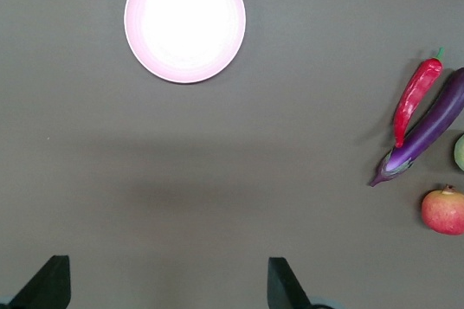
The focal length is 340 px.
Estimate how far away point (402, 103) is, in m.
0.573
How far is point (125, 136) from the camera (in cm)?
60.6
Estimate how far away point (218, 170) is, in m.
0.616
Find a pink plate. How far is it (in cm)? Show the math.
Position in the image: (183, 20)
Edge pixels: (124, 19), (245, 19)
Size in the image = 245 - 124 = 121 px
Actual size ~ 19.8 cm
Distance = focal length * actual size / size in the image = 340 * 19.8 / 121 = 55.6 cm
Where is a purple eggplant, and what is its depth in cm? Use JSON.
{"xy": [445, 109], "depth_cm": 55.9}
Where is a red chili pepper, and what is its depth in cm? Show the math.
Position in the image: (429, 68)
Edge pixels: (394, 133), (440, 48)
Size in the image = sqrt((440 - 394)**2 + (133 - 48)**2) = 97 px
Actual size ~ 16.3 cm
Distance = focal length * actual size / size in the image = 340 * 16.3 / 97 = 57.1 cm
